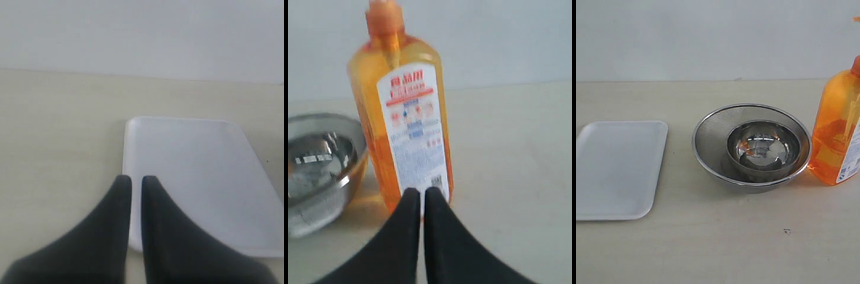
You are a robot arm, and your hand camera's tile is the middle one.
What is the distance between the strainer near 297,172 and the spot at pixel 520,158, measured point to point? 32.4 centimeters
Let me know how far beyond the strainer near 297,172 the spot at pixel 522,89 sits along the viewing direction. 22.8 centimeters
Not the pixel distance, the real one: how far is the spot at pixel 380,264 from the spot at pixel 316,154? 39.2 centimeters
Tell me if the spot at pixel 520,158 is farther away than the spot at pixel 317,204. Answer yes or no. Yes
Work out how far the spot at pixel 522,89 is from the spot at pixel 446,186. 37.9 centimeters
What's the camera depth reading for the spot at pixel 380,264? 6.7 centimeters
Tell me the distance from the viewpoint to the spot at pixel 446,186. 35.9 centimeters
How far into the scene is the spot at pixel 293,152, counting from the camera? 42.5 centimeters
